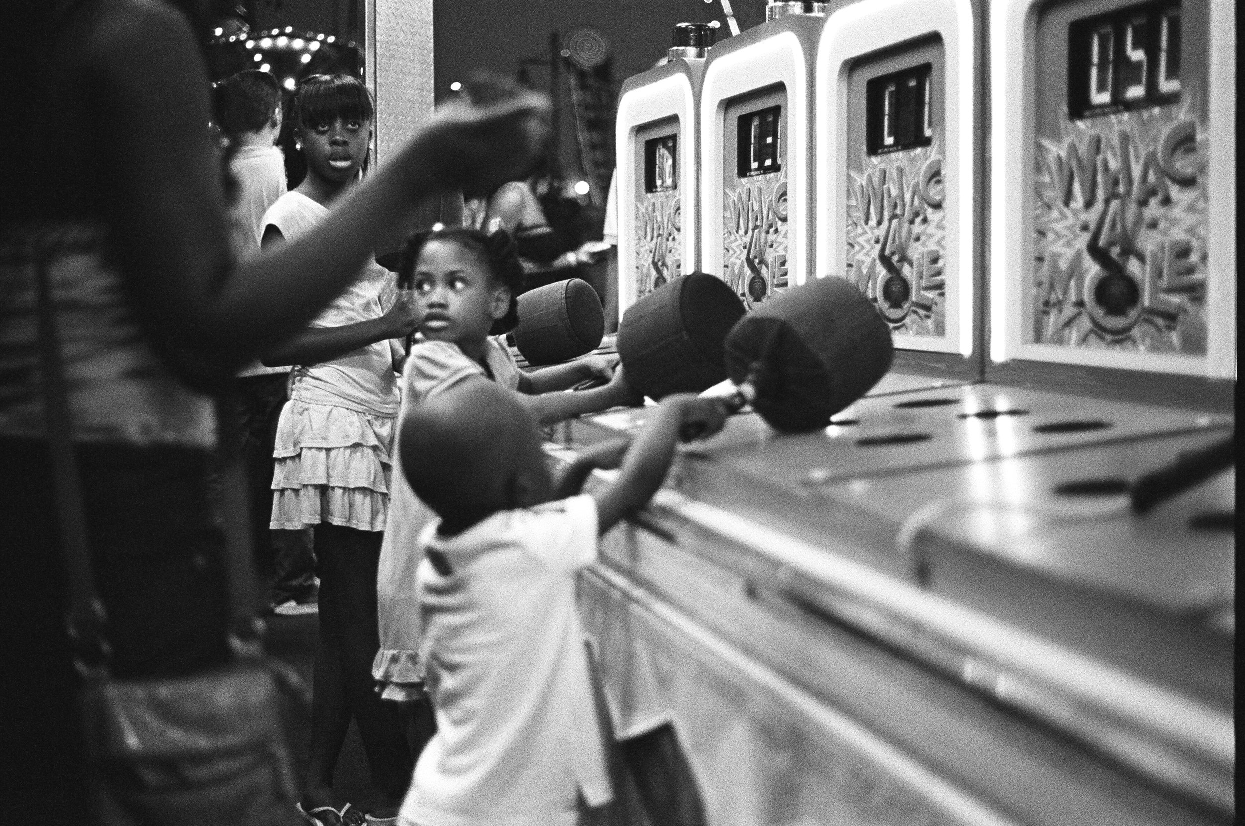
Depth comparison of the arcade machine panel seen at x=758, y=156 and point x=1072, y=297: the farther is the arcade machine panel seen at x=758, y=156.
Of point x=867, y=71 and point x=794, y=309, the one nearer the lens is point x=794, y=309.
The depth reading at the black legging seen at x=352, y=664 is 13.5 ft.
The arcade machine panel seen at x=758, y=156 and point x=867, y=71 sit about 1.6 ft from each other.
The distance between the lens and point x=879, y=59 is 12.6 ft.
